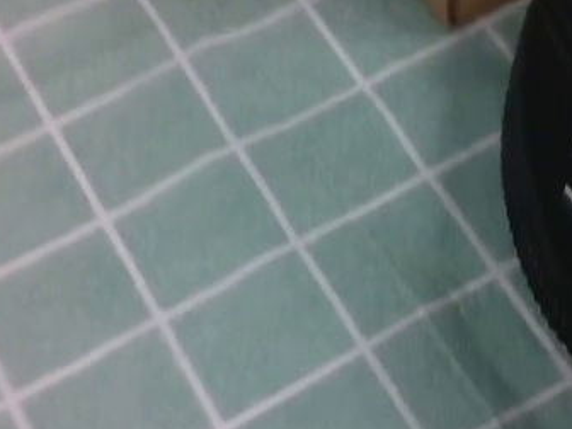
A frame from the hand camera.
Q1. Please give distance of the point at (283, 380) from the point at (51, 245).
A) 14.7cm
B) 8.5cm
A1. B

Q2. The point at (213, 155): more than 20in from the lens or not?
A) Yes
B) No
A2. B

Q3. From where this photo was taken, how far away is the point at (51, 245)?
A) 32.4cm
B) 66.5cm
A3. A

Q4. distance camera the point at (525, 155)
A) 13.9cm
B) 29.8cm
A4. B

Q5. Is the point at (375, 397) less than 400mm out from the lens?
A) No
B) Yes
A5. B

